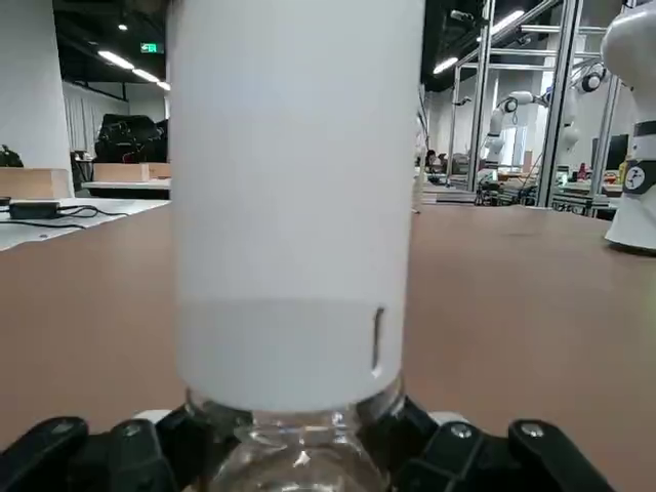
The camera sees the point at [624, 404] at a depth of 0.233m.
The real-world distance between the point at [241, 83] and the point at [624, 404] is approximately 0.274m.
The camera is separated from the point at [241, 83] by 0.086m.
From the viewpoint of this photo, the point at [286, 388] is 0.098m away.
